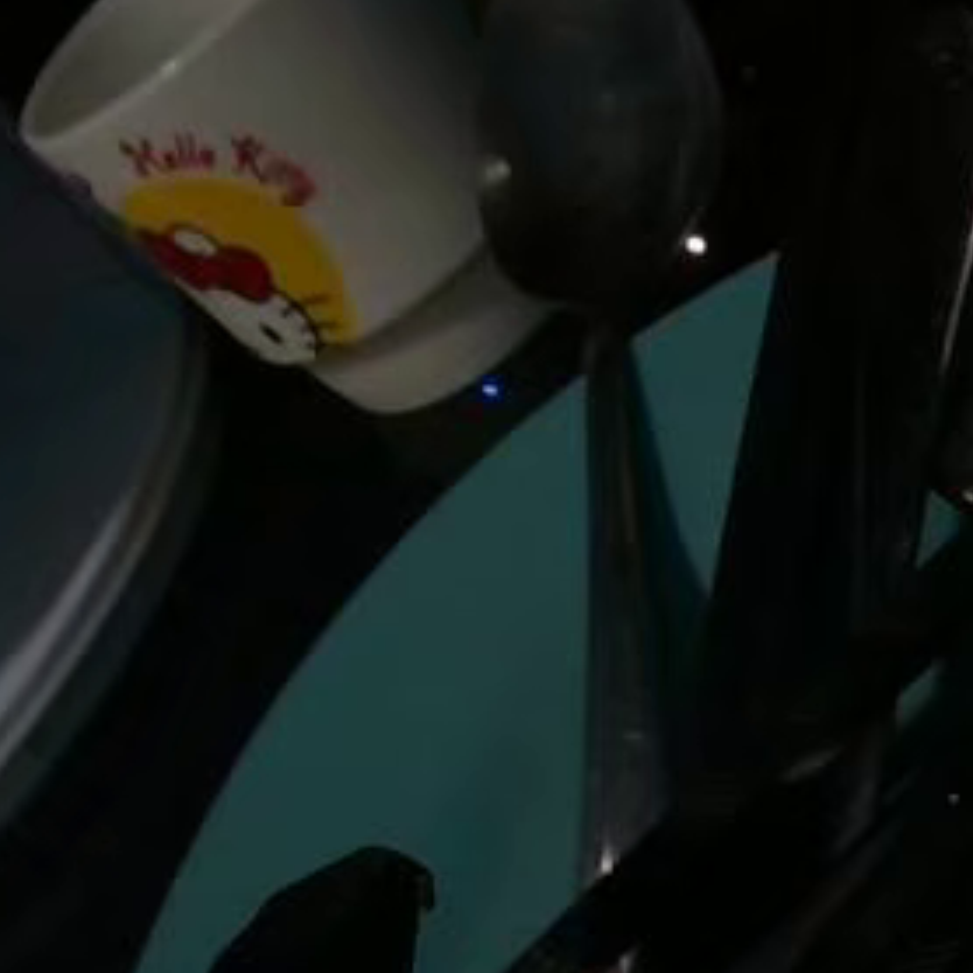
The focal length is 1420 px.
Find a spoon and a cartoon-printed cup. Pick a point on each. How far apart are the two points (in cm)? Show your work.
Spoon: pixel (596, 106), depth: about 20.3 cm
Cartoon-printed cup: pixel (264, 96), depth: about 22.1 cm
Gap in the image plane: about 5.3 cm
Depth gap = 22.1 - 20.3 = 1.8 cm
Distance = sqrt(gap in the image plane^2 + depth gap^2) = sqrt(5.3^2 + 1.8^2) = 5.6 cm
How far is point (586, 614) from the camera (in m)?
0.17
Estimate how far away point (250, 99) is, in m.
0.22
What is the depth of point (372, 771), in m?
0.18
